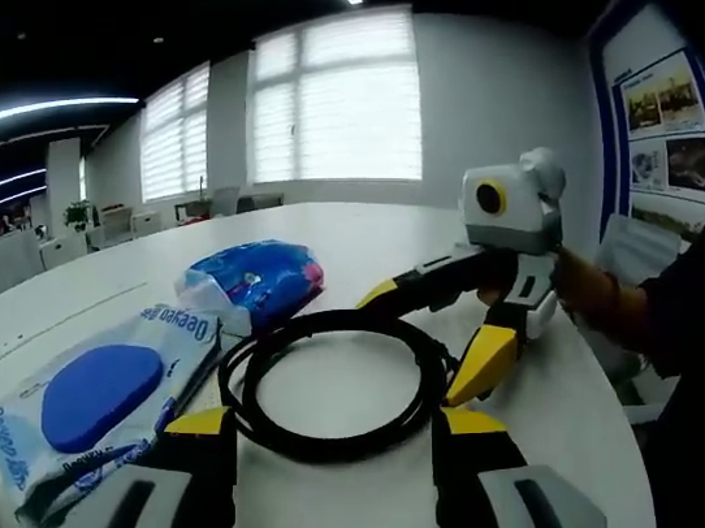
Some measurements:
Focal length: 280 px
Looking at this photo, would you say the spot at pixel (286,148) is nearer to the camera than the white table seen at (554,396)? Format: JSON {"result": false}
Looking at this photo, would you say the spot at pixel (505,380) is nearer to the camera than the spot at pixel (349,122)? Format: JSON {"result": true}
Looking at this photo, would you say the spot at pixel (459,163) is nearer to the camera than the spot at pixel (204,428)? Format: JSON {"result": false}
